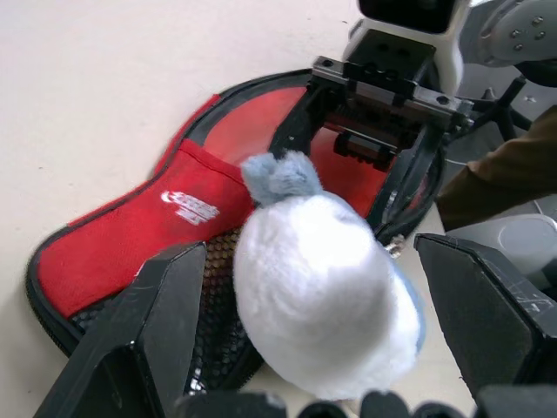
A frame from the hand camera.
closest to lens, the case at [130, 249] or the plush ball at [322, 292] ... plush ball
